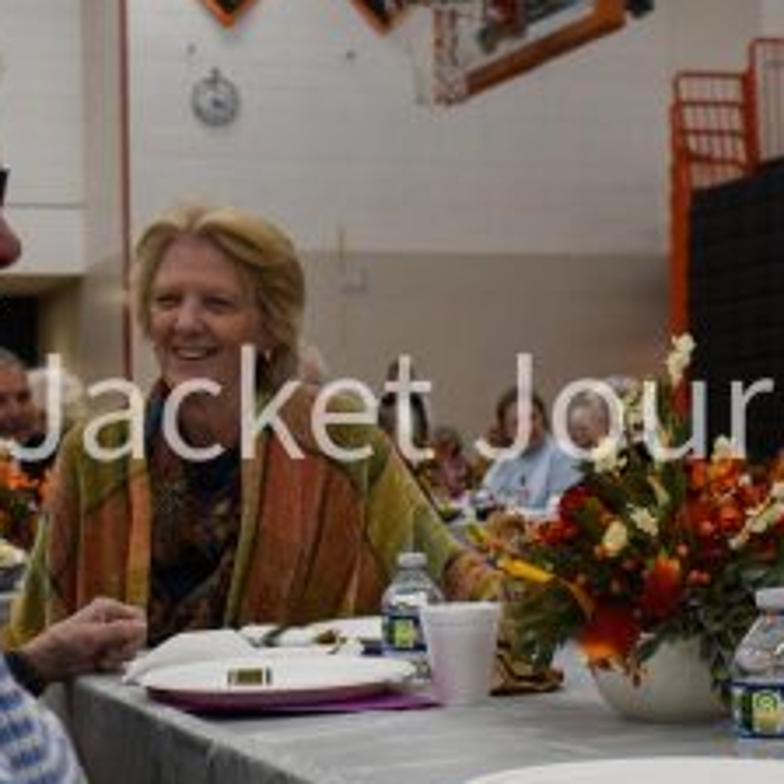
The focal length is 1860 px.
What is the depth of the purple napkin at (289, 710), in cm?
201.8
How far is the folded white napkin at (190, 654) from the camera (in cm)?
237.3
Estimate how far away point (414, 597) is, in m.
2.34
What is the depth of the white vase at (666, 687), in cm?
184.1
